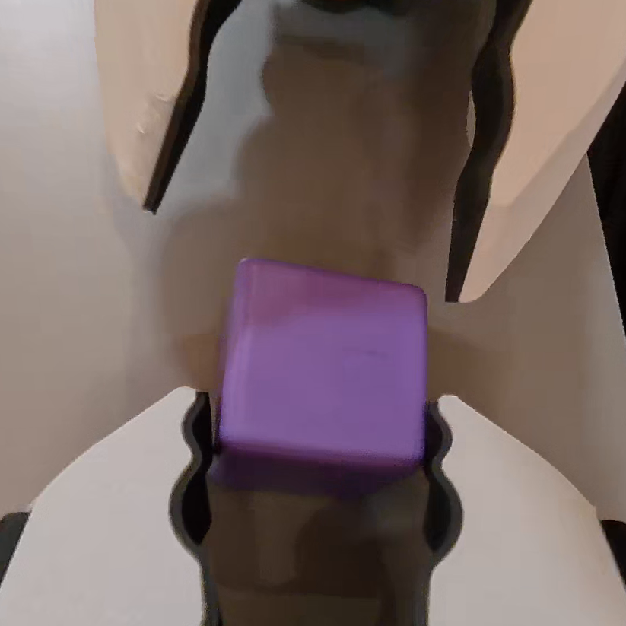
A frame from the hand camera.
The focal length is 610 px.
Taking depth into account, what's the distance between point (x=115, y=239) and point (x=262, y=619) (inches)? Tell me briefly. The distance is about 4.1in.
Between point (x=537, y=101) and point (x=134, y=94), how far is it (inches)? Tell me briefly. Roughly 2.7in in a straight line.
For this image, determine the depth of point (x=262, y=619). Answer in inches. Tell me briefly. Around 5.3in.
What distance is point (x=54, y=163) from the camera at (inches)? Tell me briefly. 6.9in or so.
